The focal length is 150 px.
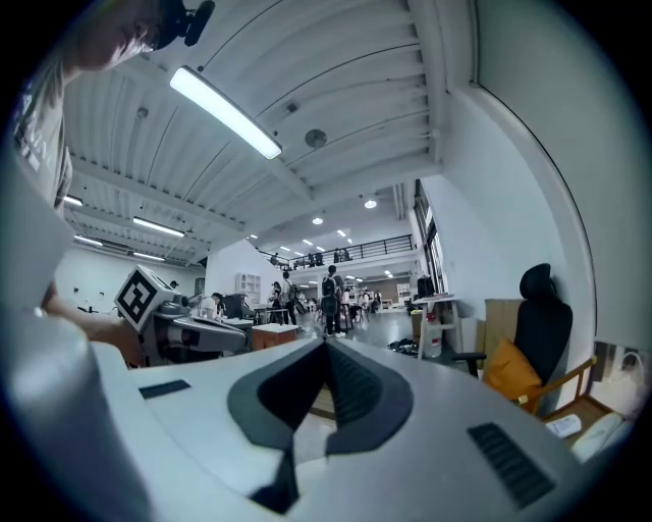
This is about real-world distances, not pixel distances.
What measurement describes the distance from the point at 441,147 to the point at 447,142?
18.4 centimetres

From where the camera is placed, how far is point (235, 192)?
2.199 metres

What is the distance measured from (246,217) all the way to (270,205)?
0.765 m

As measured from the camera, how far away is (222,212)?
2.707m

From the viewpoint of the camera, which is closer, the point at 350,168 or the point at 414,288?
the point at 350,168

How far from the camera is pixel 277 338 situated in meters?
1.879

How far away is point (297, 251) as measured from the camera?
5.293 metres

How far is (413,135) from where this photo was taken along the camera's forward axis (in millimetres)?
1401

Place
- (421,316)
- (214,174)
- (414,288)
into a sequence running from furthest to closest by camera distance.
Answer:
1. (414,288)
2. (421,316)
3. (214,174)

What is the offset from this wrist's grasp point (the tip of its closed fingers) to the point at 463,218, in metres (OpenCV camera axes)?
(1.544, -0.568, 1.297)

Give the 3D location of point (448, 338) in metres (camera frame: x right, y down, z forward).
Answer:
(1.759, 1.117, 1.795)

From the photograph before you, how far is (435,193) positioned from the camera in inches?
84.48

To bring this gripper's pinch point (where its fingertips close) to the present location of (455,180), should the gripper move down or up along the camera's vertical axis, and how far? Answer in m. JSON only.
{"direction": "up", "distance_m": 0.981}

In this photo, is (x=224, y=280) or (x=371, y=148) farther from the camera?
(x=224, y=280)

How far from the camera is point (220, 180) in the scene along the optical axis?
6.191 ft

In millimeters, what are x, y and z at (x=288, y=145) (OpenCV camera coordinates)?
(-486, -1409, 1535)

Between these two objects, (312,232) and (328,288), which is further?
(312,232)

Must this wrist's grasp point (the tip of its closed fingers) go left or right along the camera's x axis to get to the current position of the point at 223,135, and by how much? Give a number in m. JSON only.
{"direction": "left", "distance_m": 1.180}

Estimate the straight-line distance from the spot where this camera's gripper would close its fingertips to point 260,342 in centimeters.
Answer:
247.3

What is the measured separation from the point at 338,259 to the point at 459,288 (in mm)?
3980

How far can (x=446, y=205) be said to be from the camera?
1817mm

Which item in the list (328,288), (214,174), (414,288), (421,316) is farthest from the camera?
(414,288)

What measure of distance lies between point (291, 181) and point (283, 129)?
0.712m

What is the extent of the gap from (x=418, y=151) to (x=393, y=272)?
4093 mm

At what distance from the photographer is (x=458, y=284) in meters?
1.845

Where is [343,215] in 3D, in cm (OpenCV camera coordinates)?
(50.3, -168.2, 525.5)

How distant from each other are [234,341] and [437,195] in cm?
294.6
